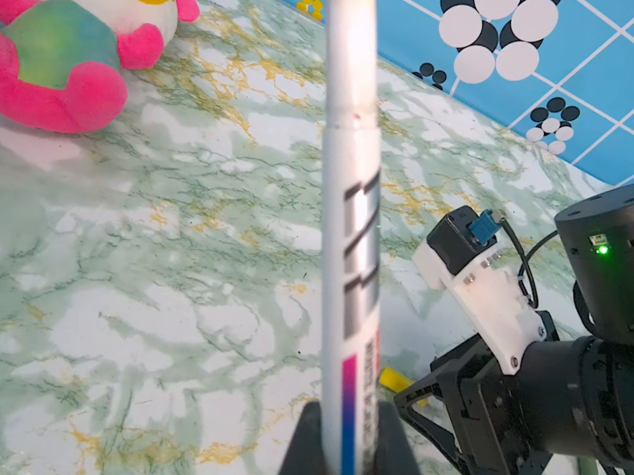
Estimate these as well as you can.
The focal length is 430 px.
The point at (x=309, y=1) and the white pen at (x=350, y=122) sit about 569mm from each other.
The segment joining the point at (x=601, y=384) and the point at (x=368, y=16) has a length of 226mm.
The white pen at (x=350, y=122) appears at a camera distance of 64mm.
